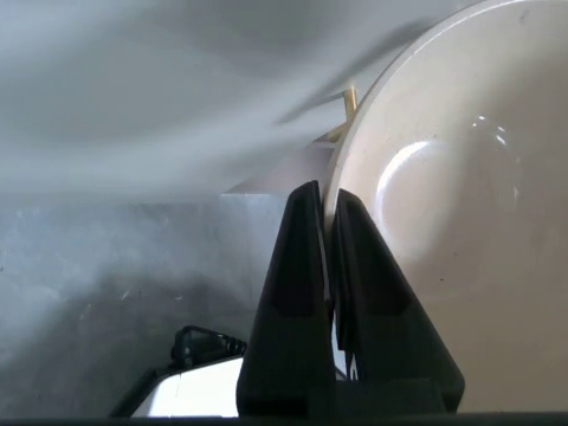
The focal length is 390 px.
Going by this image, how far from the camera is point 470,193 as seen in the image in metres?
0.172

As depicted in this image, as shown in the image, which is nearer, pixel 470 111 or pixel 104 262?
pixel 470 111

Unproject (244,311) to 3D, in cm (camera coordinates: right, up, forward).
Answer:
(-8.5, -21.3, 83.1)

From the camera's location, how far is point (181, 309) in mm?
765

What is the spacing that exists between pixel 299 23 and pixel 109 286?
64.6 cm

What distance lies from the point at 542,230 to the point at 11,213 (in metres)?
0.704

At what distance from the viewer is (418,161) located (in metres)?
0.164

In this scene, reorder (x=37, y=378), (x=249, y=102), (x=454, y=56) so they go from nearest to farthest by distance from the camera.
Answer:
(x=454, y=56) < (x=249, y=102) < (x=37, y=378)

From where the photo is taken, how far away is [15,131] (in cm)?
28.4

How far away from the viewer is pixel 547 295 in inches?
6.30

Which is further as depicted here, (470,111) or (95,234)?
(95,234)

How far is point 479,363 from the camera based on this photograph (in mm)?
151

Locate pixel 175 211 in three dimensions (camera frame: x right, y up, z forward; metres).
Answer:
(-0.213, 0.004, 0.766)

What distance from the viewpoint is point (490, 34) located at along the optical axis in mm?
128

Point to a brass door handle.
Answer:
[349,97]

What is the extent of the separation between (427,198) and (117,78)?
18.1 centimetres

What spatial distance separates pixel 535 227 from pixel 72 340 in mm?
712

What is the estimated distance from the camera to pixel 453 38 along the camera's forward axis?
0.124 m
